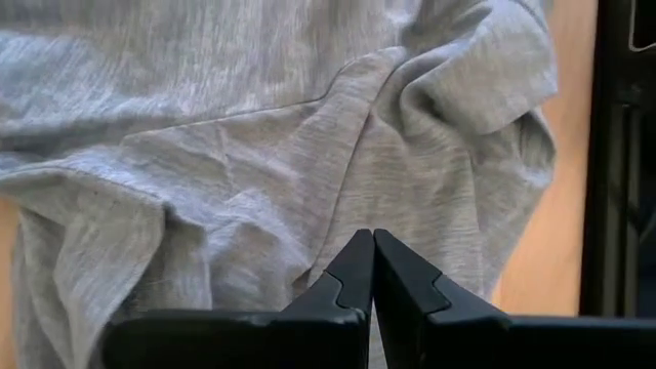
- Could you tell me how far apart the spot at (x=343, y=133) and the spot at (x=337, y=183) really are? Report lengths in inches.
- Approximately 0.9 inches.
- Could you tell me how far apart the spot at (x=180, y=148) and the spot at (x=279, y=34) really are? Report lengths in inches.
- Approximately 2.7 inches.
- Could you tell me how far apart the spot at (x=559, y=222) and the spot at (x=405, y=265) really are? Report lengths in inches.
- Approximately 5.5 inches.
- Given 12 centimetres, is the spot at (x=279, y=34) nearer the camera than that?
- Nope.
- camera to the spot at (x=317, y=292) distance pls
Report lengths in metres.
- Approximately 0.065 metres.
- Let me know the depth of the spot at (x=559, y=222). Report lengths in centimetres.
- Approximately 17.2 centimetres.
